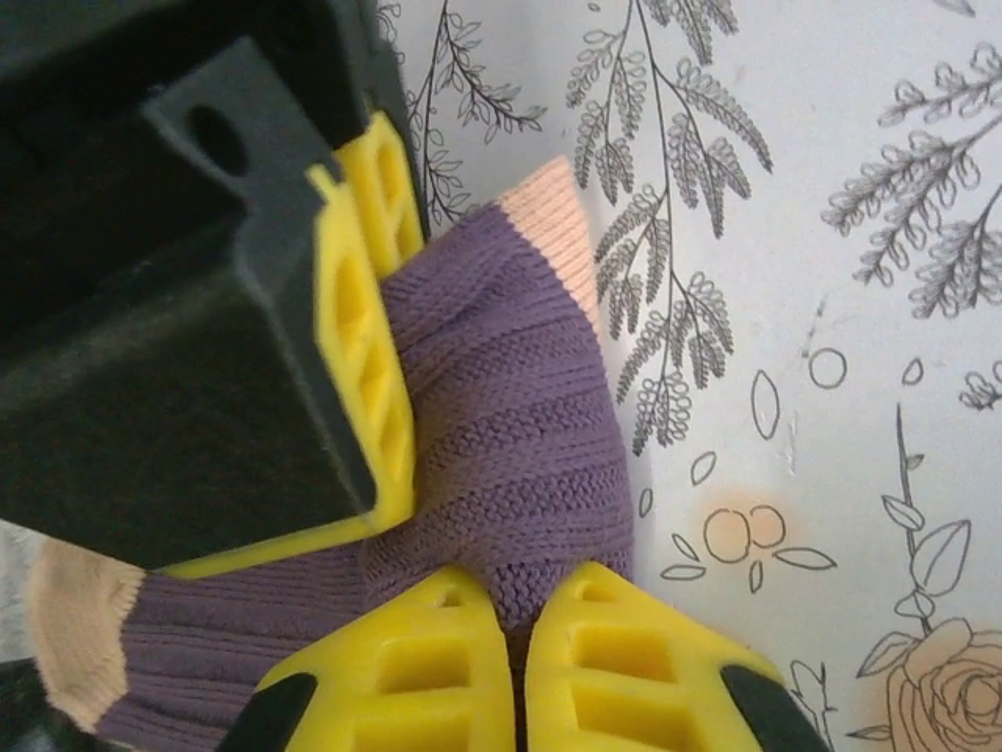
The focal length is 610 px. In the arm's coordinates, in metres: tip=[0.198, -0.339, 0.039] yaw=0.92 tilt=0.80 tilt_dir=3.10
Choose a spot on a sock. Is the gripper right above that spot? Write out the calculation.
Sock: at (151, 658)
Spot straight below the gripper: (584, 578)
Offset right in the image ≈ -0.107 m
Offset up in the image ≈ -0.024 m
Image right, in the arm's axes = (cos(yaw), sin(yaw)) = (cos(0.92), sin(0.92)) = (0.606, 0.796)
Image up, in the arm's axes = (-sin(yaw), cos(yaw)) = (-0.796, 0.606)
Move = offset right · image right + offset up · image up = -0.107 · (0.606, 0.796) + (-0.024) · (-0.796, 0.606) = (-0.046, -0.100) m
Goal = tip + move = (0.198, -0.339) + (-0.046, -0.100) = (0.152, -0.439) m
Length of the move = √((-0.046)² + (-0.100)²) = 0.110 m
Lined up (within 0.02 m)? 0.110 ≥ 0.02, so no
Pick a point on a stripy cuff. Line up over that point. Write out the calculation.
Stripy cuff: at (82, 591)
Spot straight below the gripper: (584, 578)
Offset right in the image ≈ -0.129 m
Offset up in the image ≈ -0.009 m
Image right, in the arm's axes = (cos(yaw), sin(yaw)) = (cos(0.92), sin(0.92)) = (0.606, 0.796)
Image up, in the arm's axes = (-sin(yaw), cos(yaw)) = (-0.796, 0.606)
Move = offset right · image right + offset up · image up = -0.129 · (0.606, 0.796) + (-0.009) · (-0.796, 0.606) = (-0.071, -0.108) m
Goal = tip + move = (0.198, -0.339) + (-0.071, -0.108) = (0.127, -0.447) m
Length of the move = √((-0.071)² + (-0.108)²) = 0.129 m
Lined up before the move (within 0.02 m)? 0.129 ≥ 0.02, so no
